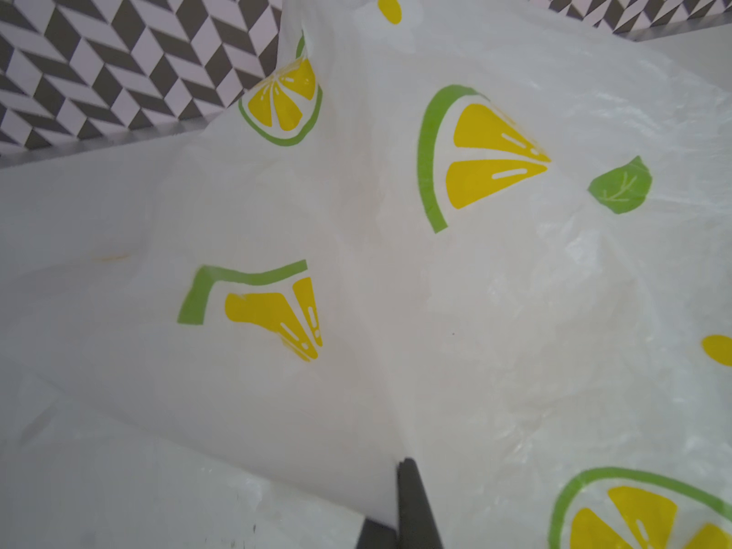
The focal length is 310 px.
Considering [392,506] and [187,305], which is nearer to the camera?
[392,506]

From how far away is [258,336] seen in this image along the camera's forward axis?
9.29 inches

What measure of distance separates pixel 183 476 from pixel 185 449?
0.049 ft

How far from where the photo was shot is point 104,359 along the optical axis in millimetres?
236

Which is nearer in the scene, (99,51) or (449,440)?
(449,440)

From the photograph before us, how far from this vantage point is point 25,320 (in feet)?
0.83

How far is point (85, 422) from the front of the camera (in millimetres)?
224

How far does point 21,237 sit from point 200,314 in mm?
188

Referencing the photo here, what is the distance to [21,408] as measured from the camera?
23.0 cm

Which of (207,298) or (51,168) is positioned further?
(51,168)

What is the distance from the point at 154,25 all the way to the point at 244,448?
0.31 meters

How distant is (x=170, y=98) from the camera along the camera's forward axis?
0.31 metres

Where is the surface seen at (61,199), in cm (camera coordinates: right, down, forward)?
(-28.0, -6.4, 30.2)

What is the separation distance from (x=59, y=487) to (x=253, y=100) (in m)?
0.32

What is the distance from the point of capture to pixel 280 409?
215 millimetres

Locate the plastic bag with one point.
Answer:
[490,285]

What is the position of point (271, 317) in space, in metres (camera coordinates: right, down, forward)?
(-0.072, 0.033, 0.241)

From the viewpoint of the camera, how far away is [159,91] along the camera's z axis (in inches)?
12.00
